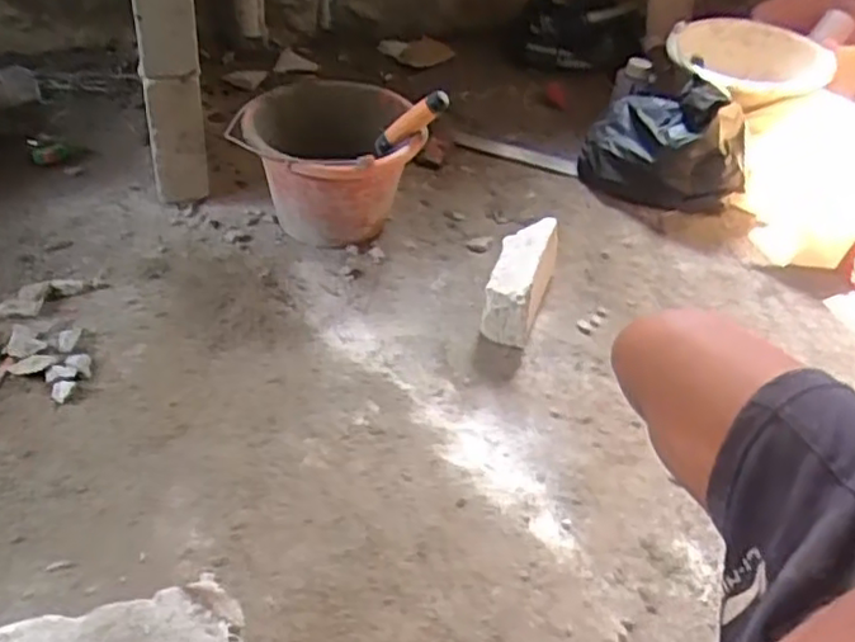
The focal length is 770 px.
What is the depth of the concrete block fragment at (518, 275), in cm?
98.1
